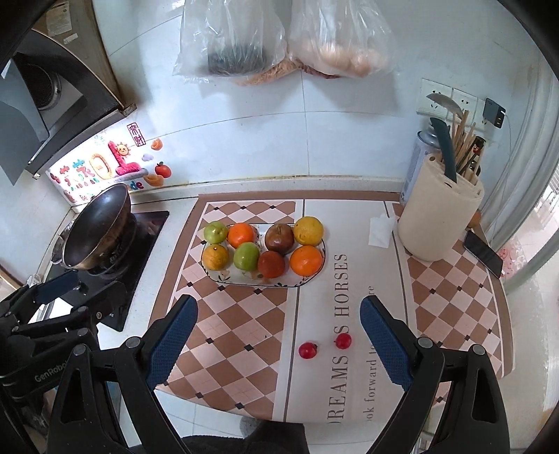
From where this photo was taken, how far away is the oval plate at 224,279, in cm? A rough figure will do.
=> About 44 cm
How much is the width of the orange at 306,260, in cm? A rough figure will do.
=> About 6 cm
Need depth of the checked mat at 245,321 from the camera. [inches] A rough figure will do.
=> About 16 in
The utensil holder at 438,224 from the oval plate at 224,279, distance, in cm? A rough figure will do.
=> About 45 cm
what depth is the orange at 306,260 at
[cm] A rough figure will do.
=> About 40 cm
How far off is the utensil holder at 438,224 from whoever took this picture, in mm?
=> About 333 mm
